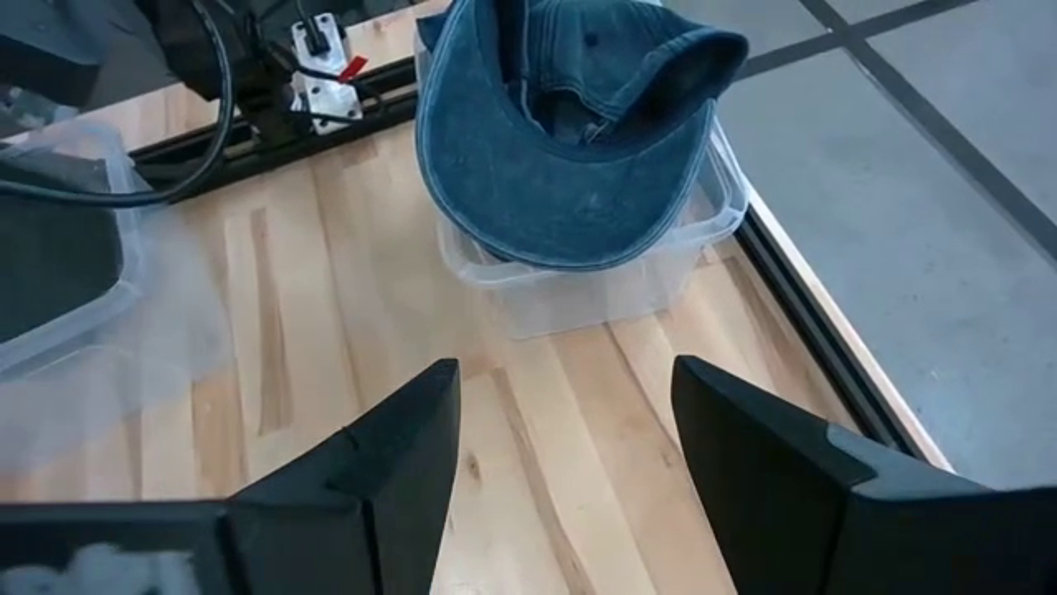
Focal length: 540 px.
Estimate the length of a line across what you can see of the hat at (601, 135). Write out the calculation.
True size ≈ 16.9 cm
Opposite edges: (417, 135), (707, 135)
Apparent size = 707 - 417 = 290 px
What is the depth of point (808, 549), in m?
0.065
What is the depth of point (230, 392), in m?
0.461
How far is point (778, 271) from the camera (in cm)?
44.6
